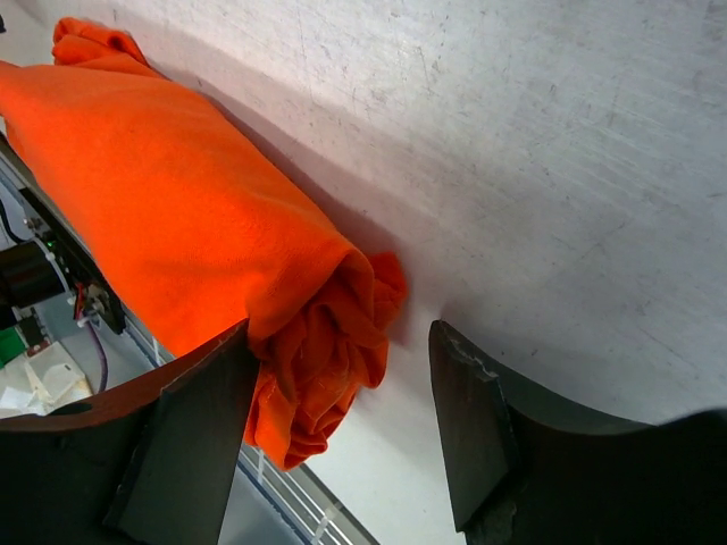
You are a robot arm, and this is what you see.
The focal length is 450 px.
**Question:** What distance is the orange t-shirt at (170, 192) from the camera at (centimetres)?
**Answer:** 13.8

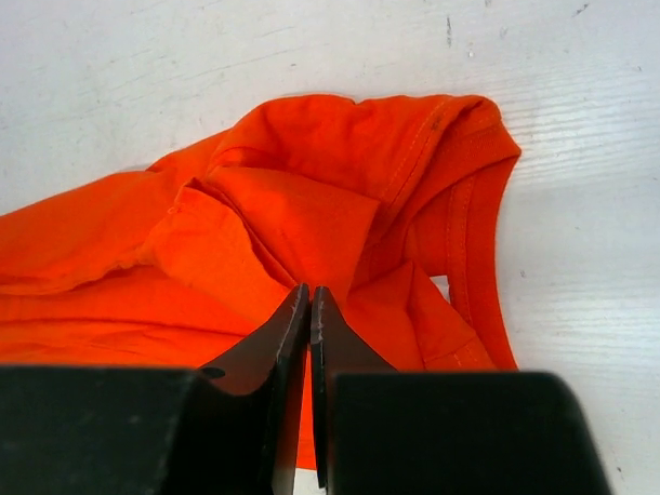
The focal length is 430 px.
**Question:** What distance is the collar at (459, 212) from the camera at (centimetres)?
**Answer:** 23.9

